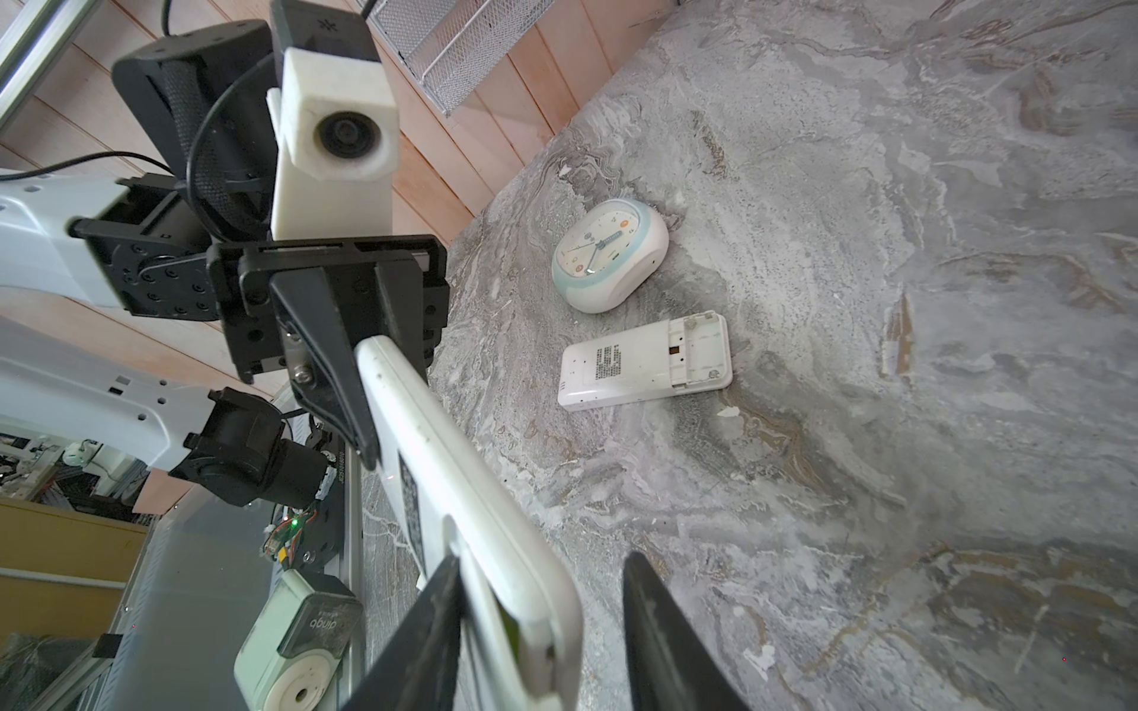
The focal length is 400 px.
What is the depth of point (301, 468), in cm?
44.0
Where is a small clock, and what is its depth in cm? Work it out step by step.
Position in the image: (610, 250)
Endpoints: (563, 297), (653, 209)
Apparent span = sqrt((653 - 563)**2 + (297 - 209)**2) = 126 px
Real span ~ 10.2 cm
Depth = focal length * real span / apparent span = 400 * 10.2 / 126 = 32.4 cm
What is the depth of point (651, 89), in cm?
50.2
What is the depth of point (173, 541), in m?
0.67
